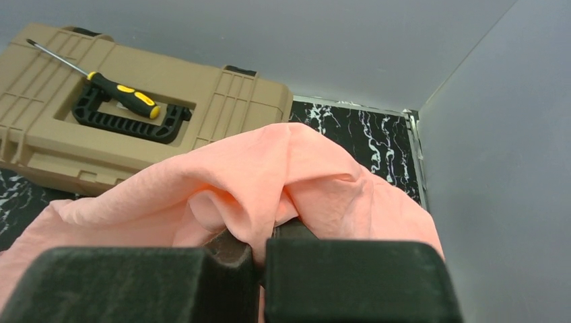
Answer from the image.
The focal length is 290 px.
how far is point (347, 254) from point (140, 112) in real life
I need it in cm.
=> 43.7
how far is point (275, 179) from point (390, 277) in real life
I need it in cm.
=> 7.0
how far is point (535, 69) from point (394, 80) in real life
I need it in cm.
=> 28.4
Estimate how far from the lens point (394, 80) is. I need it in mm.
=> 717
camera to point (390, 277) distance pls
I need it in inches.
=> 1.2
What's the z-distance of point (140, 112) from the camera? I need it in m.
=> 0.407
